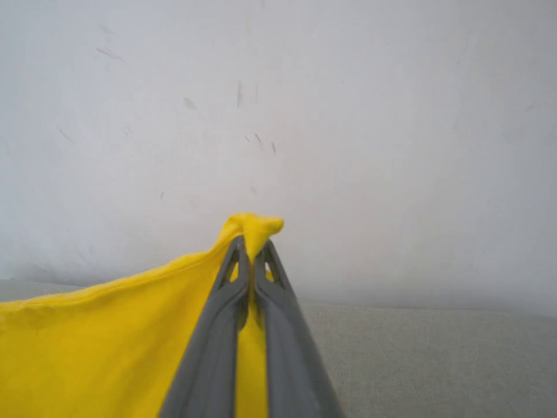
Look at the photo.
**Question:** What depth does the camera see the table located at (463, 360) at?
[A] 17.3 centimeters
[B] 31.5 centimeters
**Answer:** B

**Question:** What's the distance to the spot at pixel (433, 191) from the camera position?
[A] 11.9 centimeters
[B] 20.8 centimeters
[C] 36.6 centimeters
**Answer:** C

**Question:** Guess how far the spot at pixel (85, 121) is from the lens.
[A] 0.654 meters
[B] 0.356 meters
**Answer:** B

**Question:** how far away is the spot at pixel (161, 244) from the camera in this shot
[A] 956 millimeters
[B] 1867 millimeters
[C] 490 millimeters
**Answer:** C

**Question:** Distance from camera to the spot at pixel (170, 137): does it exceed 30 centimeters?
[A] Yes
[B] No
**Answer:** A

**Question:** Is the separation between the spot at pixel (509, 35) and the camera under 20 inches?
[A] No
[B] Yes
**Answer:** B

